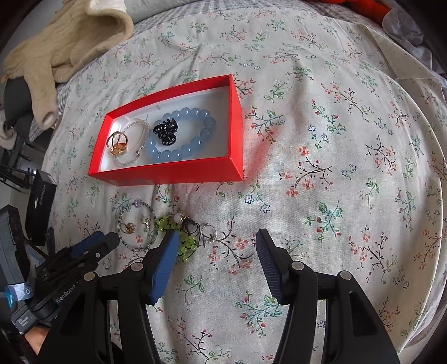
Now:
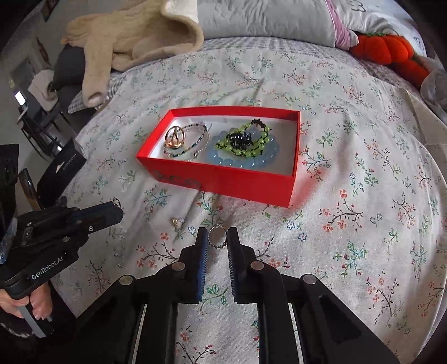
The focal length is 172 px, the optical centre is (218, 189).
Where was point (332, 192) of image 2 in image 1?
[290, 152]
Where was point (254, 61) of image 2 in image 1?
[187, 29]
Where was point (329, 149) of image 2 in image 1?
[280, 103]
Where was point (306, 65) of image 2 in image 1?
[244, 19]
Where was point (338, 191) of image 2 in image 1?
[297, 149]
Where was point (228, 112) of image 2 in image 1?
[159, 98]
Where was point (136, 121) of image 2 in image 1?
[86, 132]
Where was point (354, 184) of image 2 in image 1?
[315, 138]
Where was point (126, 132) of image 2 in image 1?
[80, 146]
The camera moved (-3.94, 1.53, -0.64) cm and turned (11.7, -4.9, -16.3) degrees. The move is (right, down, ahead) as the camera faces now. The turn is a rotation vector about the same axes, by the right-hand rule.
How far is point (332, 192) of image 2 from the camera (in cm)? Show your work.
Same point in image 1: (290, 152)
Lens distortion: too large to triangulate
Depth ≈ 16.7 cm
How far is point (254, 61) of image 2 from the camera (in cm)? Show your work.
Same point in image 1: (187, 29)
Lens distortion: too large to triangulate
Depth ≈ 34.8 cm
